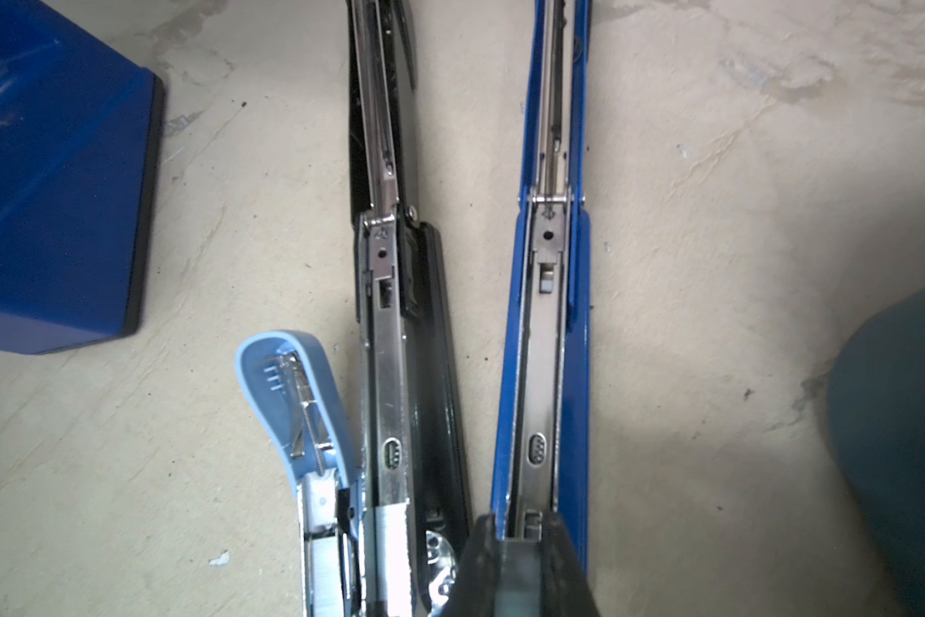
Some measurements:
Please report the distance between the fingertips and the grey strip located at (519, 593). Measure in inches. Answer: Around 0.5 inches, I'd say.
